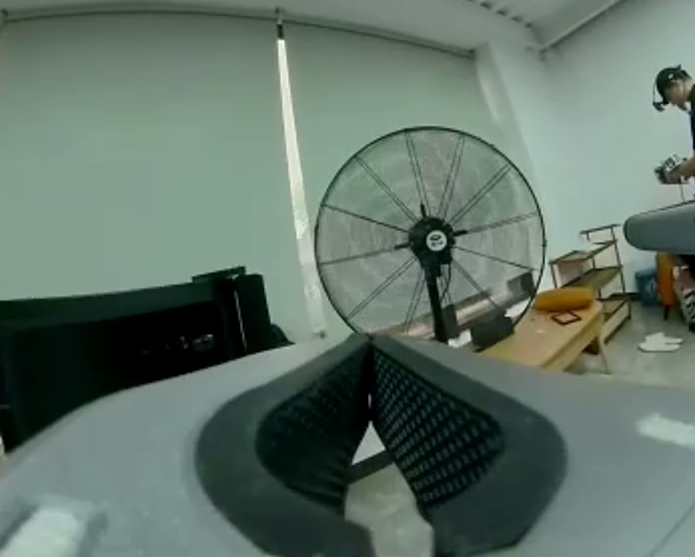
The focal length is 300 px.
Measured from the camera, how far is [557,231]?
2.10 m

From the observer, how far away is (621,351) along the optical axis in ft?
5.54

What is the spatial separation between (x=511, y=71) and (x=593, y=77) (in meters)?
0.96

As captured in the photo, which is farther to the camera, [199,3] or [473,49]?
[473,49]

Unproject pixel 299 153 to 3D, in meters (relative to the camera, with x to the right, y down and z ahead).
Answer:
(-0.265, -0.653, 1.495)

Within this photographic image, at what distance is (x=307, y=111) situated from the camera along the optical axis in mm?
1498

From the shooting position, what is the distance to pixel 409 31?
171.0 cm

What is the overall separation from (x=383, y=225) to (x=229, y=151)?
2.974 ft

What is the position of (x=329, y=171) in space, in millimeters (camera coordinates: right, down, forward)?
(-103, -577, 1568)

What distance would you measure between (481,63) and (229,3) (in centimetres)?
206.4

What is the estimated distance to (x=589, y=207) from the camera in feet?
7.65

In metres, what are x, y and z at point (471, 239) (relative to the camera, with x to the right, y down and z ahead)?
(0.421, -0.119, 0.977)

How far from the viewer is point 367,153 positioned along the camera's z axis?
3.040ft

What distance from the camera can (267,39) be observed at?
4.508 ft

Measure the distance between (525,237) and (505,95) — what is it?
177.9cm

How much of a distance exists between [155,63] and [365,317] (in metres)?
1.59

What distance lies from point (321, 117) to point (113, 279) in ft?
4.37

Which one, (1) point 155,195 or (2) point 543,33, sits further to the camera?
(2) point 543,33

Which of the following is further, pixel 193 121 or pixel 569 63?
pixel 569 63

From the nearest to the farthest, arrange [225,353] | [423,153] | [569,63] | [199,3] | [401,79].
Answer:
1. [225,353]
2. [423,153]
3. [199,3]
4. [401,79]
5. [569,63]

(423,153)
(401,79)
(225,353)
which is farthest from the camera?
(401,79)

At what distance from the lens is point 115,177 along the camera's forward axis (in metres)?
1.13

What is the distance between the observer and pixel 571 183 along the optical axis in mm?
2232
